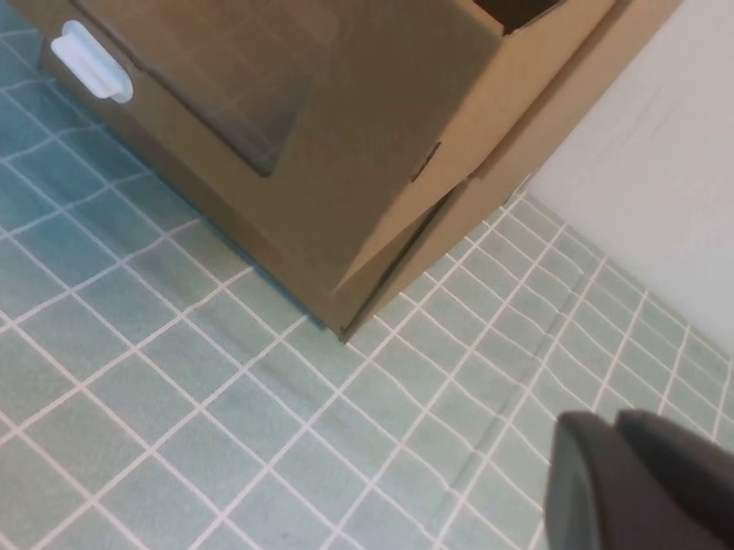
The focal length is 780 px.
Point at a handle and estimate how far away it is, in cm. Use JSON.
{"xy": [89, 63], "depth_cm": 30.0}
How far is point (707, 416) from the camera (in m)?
0.620
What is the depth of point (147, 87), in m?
0.302
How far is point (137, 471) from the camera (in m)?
0.371
